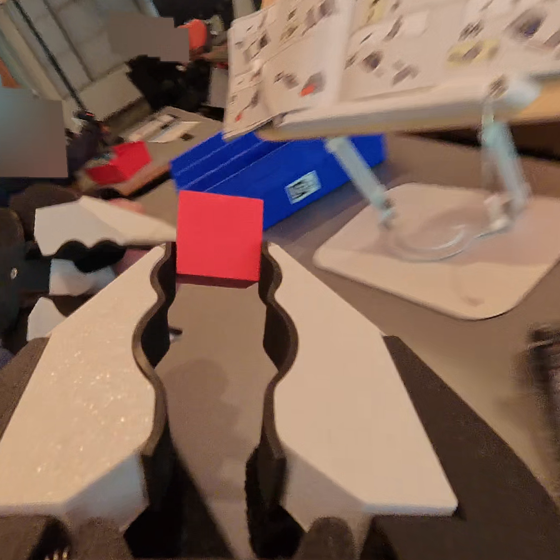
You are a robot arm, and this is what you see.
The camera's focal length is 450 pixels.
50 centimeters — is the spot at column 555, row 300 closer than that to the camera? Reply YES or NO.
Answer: YES
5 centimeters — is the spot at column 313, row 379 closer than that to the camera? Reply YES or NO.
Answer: NO
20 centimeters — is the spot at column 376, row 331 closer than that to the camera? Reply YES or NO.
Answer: YES
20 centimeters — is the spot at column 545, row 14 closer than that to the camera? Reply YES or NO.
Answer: NO
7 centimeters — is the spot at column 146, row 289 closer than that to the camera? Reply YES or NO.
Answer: NO
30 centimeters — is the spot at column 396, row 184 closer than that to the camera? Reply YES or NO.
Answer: NO
